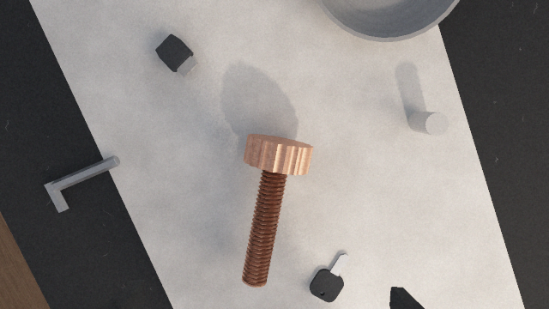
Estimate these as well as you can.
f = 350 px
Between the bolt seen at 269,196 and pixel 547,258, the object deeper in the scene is pixel 547,258.
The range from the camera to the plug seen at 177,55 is 25.6 centimetres.
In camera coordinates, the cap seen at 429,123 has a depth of 24.0 centimetres.
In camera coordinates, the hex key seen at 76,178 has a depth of 27.2 centimetres.
